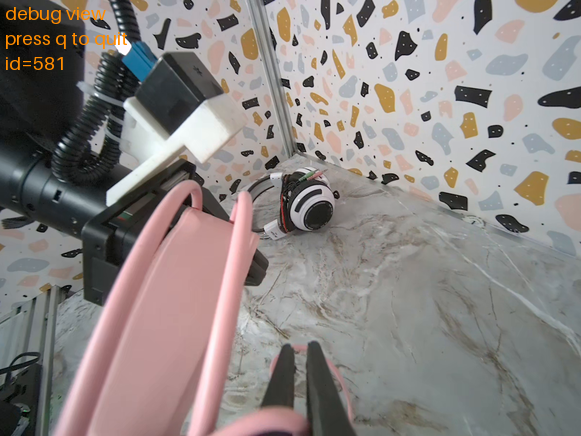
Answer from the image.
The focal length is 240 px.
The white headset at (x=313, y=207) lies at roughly 46.6 centimetres from the camera.
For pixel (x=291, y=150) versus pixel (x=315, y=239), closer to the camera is pixel (x=315, y=239).
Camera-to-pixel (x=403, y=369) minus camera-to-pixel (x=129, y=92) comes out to 16.8 centimetres.
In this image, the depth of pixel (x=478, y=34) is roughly 33.3 centimetres.
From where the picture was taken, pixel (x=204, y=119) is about 12.6 centimetres away.
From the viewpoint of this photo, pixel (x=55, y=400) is 40.4 centimetres away.
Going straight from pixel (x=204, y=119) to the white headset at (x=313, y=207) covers 35.2 centimetres.
